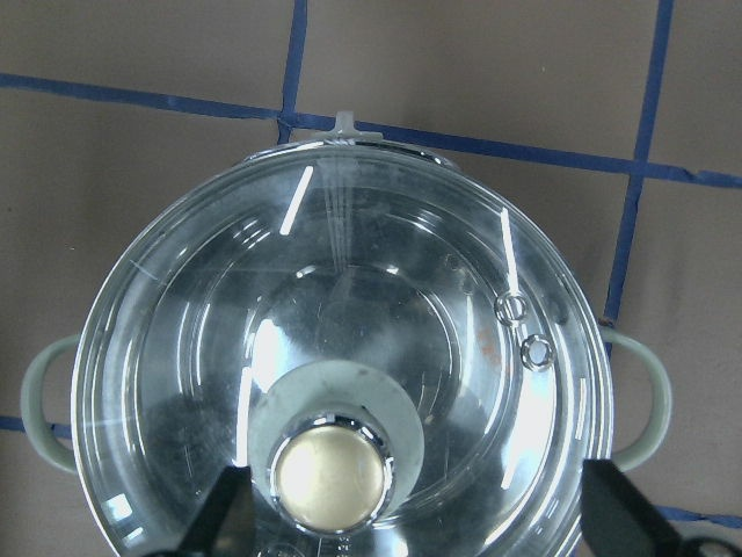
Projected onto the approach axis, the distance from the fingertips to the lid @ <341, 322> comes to 138 mm.
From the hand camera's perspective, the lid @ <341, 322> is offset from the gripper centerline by 19 mm up.
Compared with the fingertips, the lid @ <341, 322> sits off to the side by 30 mm to the left.
